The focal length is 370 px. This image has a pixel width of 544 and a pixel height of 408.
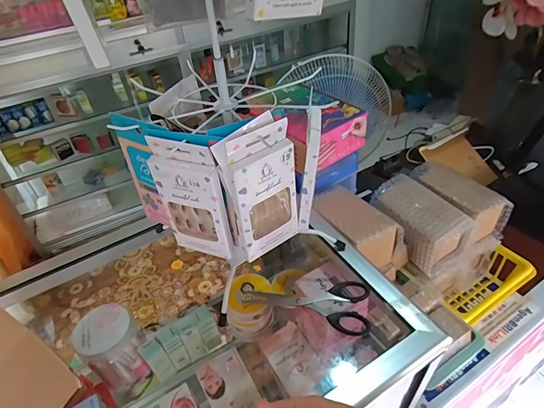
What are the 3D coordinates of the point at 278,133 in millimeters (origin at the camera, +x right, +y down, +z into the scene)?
(6, -65, 340)

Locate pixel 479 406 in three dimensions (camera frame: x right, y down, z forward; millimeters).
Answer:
(522, 511, 926)

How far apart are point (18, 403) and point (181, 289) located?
4.539 feet

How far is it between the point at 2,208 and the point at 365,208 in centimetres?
155.1

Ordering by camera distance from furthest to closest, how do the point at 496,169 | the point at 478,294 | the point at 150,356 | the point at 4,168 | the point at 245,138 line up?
the point at 4,168, the point at 496,169, the point at 478,294, the point at 150,356, the point at 245,138

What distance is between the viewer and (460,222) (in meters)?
0.60

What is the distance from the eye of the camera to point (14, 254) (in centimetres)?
155.4

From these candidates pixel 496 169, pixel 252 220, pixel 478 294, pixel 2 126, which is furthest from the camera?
pixel 2 126

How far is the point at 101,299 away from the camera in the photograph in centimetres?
167.1

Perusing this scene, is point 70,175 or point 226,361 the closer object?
point 226,361

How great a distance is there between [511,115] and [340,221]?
72.9cm

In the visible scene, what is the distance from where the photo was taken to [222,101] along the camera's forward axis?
14.99 inches

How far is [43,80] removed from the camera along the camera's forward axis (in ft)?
4.98

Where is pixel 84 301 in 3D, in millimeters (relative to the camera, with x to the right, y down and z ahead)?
(-852, 444, 1669)

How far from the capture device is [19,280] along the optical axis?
52.0 centimetres

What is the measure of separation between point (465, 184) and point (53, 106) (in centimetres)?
162.4

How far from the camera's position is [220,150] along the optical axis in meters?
0.32

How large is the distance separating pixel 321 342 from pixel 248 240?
0.991ft

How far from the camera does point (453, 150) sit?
988mm

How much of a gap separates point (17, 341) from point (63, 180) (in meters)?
1.63

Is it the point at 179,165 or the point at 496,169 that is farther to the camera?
the point at 496,169

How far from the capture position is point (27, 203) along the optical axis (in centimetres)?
194.2
